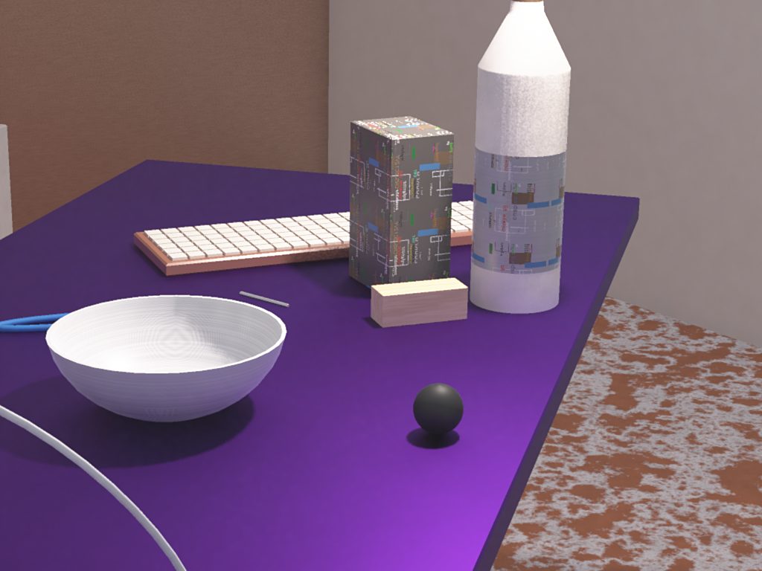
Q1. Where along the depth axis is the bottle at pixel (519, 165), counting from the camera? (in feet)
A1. approximately 4.9 ft

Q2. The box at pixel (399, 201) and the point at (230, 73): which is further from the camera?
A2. the point at (230, 73)

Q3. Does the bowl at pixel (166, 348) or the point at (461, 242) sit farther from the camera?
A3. the point at (461, 242)

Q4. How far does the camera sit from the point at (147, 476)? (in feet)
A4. approximately 3.8 ft

